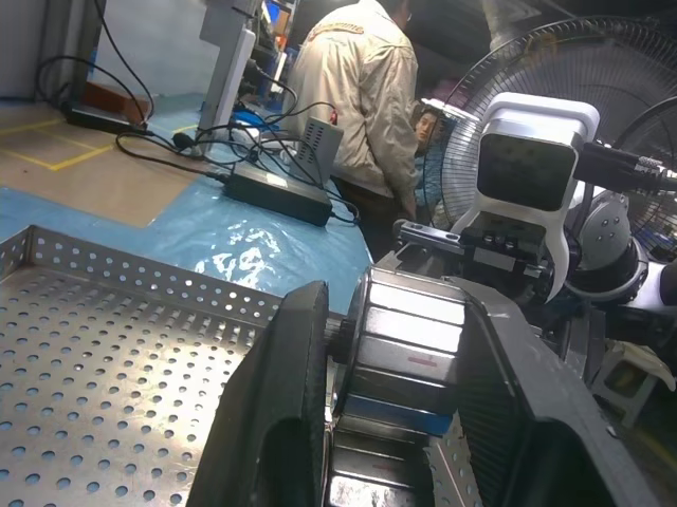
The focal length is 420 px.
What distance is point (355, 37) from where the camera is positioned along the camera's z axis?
134.6 centimetres

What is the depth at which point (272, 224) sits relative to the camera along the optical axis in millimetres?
720

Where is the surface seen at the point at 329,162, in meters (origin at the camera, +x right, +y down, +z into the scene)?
(-0.024, -0.258, 1.123)

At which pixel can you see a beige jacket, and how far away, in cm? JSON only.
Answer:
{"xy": [359, 91], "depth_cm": 136.4}

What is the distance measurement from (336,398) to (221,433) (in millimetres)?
35

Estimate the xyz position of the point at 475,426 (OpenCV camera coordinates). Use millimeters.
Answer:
(25, 31, 76)

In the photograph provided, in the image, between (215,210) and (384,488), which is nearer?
(384,488)

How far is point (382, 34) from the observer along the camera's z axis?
4.510 feet

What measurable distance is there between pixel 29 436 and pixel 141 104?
34.77 inches

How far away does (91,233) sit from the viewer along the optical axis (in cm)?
46.0

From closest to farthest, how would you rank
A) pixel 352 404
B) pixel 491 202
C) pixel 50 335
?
pixel 352 404 → pixel 491 202 → pixel 50 335

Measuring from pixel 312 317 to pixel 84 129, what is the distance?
88.7 cm

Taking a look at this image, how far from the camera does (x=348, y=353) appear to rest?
8.9 centimetres

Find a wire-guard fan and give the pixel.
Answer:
(592, 79)

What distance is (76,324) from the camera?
1.074 ft

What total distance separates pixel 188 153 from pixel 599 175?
88.2 centimetres

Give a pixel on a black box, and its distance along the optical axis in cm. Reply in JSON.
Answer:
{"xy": [281, 193], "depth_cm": 79.7}

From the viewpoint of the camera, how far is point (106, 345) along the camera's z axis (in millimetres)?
320

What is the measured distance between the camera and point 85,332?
324 millimetres

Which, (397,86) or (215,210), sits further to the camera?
(397,86)
